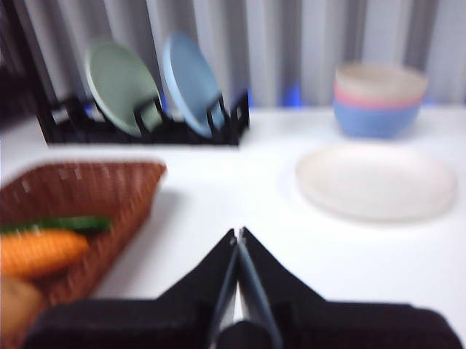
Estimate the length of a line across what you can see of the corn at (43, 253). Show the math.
True size ≈ 4.5 cm
Edges: (40, 230), (47, 274)
Size in the image = √((47 − 40)² + (274 − 230)²) = 45 px
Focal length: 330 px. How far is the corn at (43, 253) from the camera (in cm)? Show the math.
Depth = focal length × true size / size in the image = 330 × 4.5 / 45 = 33.0 cm
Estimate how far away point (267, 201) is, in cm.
45.1
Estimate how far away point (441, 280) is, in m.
0.312
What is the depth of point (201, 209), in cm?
44.6
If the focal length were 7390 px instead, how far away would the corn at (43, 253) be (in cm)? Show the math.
Depth = focal length × true size / size in the image = 7390 × 4.5 / 45 = 739.0 cm
